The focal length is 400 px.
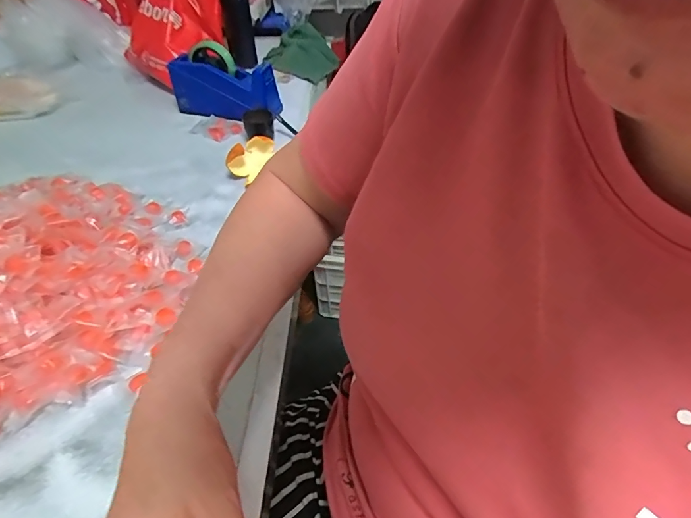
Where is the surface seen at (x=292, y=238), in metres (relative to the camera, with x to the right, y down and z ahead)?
(-0.042, -0.016, 0.325)

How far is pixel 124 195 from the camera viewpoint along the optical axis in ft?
1.97

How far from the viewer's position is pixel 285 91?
887 mm

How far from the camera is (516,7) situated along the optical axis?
0.564 feet

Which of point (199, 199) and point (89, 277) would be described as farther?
point (199, 199)

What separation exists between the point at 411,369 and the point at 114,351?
1.124 feet

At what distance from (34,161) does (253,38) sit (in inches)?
22.38

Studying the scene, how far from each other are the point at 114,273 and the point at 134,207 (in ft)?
0.56

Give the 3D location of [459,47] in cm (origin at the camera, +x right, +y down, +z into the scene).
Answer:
(5.2, -9.7, 18.4)

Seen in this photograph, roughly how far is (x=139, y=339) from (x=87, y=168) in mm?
662

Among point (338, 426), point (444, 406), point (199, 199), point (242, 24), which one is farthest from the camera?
point (242, 24)

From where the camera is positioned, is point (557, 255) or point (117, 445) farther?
point (117, 445)

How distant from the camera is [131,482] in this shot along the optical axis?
0.648 ft

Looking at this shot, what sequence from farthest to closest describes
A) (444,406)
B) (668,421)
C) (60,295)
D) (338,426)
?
1. (60,295)
2. (338,426)
3. (444,406)
4. (668,421)

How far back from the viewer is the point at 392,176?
221 millimetres

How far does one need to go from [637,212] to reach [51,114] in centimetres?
102.1

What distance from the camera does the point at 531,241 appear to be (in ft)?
0.56

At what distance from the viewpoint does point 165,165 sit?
2.295 feet

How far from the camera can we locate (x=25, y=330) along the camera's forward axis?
1.270 feet

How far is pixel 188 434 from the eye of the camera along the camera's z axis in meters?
0.21

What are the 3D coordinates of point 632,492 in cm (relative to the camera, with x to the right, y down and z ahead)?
(10.5, 8.5, 14.5)

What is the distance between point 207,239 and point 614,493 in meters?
0.51

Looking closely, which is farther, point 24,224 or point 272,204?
point 24,224
